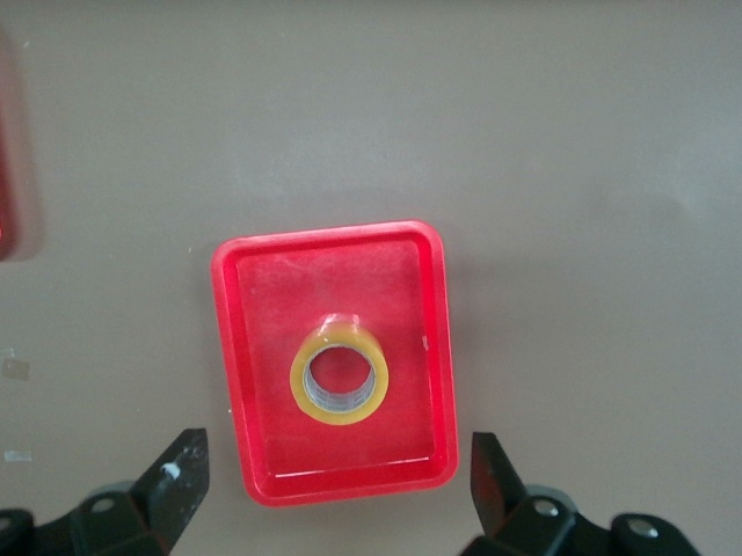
To grasp the tape at pixel 333,408, the jaws have to slide left.
Along the tool axis, the tape at pixel 333,408 sits beyond the tool tip by 0.348 meters.
